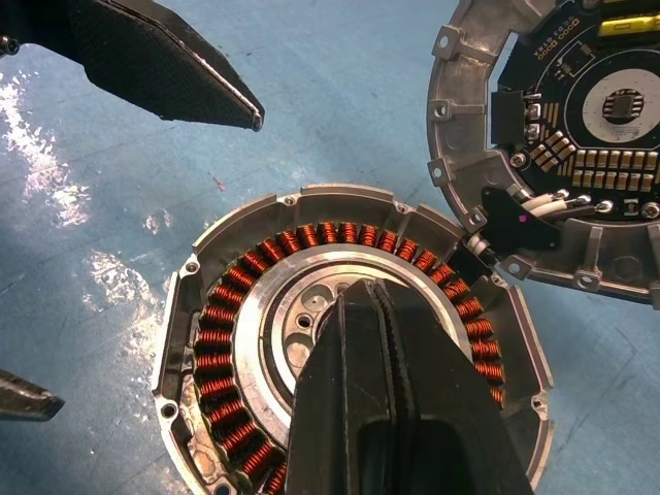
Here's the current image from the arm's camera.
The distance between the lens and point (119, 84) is 0.11 m.
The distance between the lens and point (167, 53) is 0.10 m.
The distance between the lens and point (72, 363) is 0.11 m.
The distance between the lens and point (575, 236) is 0.10 m.
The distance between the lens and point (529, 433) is 0.09 m.
